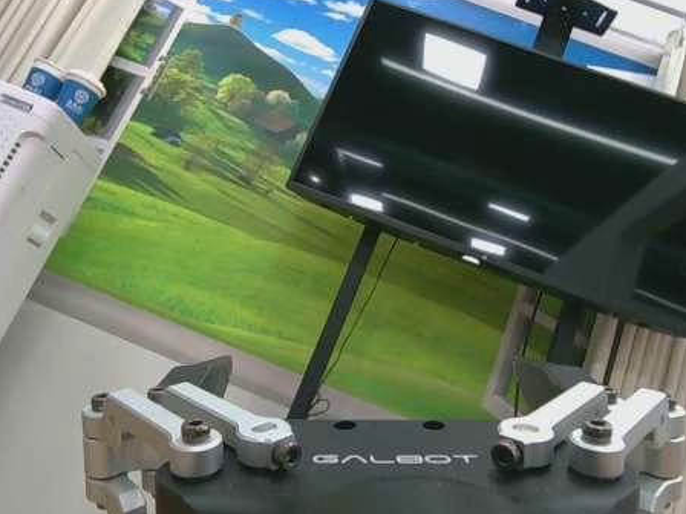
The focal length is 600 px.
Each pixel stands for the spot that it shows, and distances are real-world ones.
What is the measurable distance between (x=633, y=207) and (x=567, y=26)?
57.1cm

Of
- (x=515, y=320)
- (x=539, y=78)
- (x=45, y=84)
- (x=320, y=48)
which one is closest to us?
(x=45, y=84)

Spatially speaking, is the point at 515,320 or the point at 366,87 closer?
the point at 366,87

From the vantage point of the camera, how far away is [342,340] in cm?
154.1

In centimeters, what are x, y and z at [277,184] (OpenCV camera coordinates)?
(-17.7, -19.9, 163.2)

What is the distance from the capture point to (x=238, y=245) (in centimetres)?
159.2

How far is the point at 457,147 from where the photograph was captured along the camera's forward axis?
4.585 feet

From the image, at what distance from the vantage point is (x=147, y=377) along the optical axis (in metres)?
1.505

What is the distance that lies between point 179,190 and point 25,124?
20.43 inches

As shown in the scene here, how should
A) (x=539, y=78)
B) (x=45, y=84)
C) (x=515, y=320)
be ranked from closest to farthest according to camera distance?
(x=45, y=84), (x=539, y=78), (x=515, y=320)

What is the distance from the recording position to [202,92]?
5.565 ft

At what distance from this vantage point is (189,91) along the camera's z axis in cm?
169.6

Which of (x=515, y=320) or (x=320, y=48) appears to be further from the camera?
(x=320, y=48)

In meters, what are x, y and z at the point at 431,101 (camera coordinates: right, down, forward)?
(0.211, -0.373, 1.426)

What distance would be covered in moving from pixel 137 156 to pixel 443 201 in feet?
2.803

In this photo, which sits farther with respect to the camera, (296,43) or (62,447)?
(296,43)

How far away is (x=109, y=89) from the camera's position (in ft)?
5.509

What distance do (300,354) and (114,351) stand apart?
46.9 cm

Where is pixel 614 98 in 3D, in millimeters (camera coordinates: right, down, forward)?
(654, -382, 1421)

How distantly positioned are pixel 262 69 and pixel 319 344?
828mm

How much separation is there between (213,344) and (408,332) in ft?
1.619

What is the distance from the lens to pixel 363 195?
1.375 m

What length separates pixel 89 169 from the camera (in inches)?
54.14
